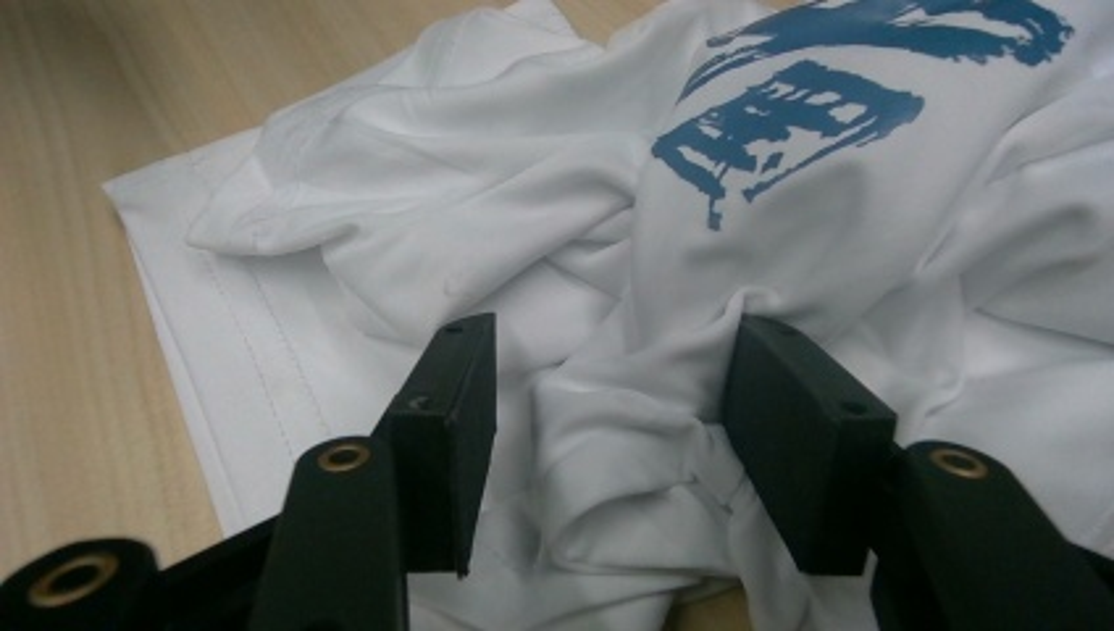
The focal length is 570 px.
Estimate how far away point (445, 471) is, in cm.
6.7
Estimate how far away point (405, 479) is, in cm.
6.8
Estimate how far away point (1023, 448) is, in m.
0.087
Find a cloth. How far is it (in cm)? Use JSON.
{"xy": [821, 164], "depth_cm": 7.6}
